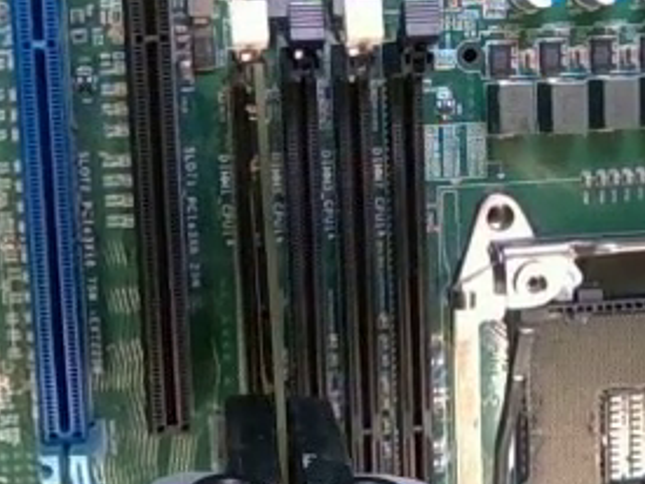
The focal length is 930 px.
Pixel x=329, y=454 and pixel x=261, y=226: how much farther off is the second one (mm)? 46 mm
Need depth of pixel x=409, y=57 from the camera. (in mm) 171 mm
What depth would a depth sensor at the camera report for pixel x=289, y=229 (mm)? 183 mm
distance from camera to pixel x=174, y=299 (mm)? 177 mm
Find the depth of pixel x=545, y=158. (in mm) 192 mm
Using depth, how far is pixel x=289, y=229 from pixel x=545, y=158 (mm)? 54 mm
